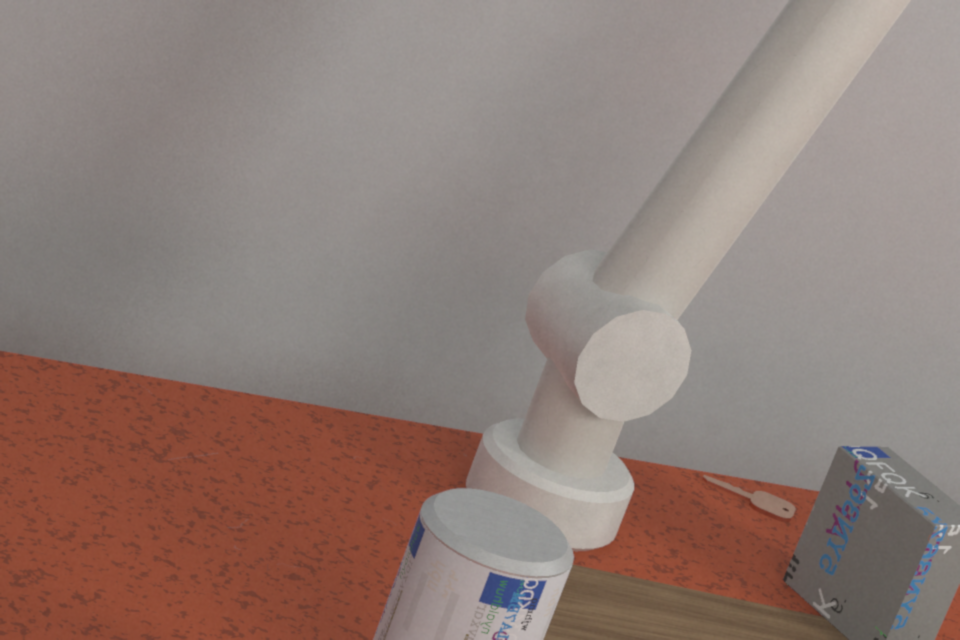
- estimated depth of the key @ 758,501: 1.67 m
- distance from camera to the surface at 925,636: 1.54 m
- farther from lens, the surface at 475,102 or the surface at 506,601: the surface at 475,102
- the surface at 356,330 camera distance: 1.76 m
- farther from camera (the surface at 231,509 vs the surface at 648,161): the surface at 648,161
- 3D distance between the surface at 124,111 and the key @ 758,501: 0.41 m
